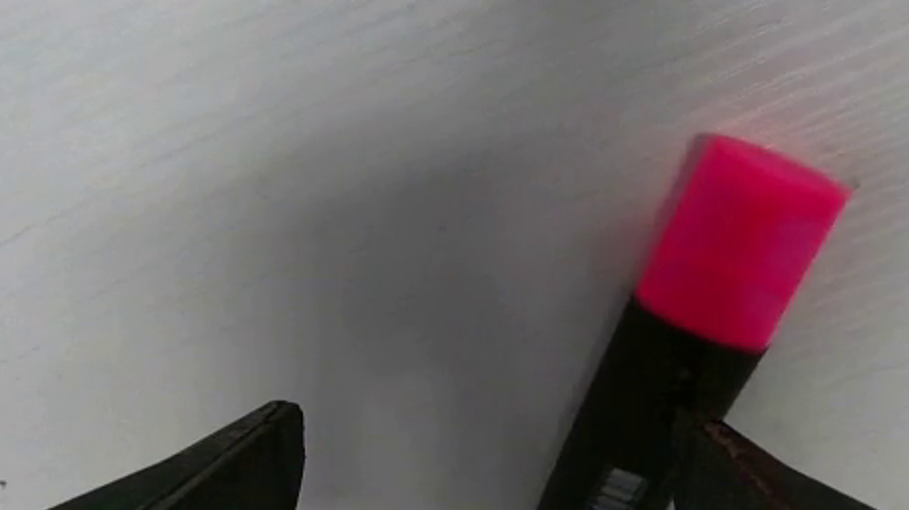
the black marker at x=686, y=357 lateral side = right
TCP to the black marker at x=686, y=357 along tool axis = 0.8 cm
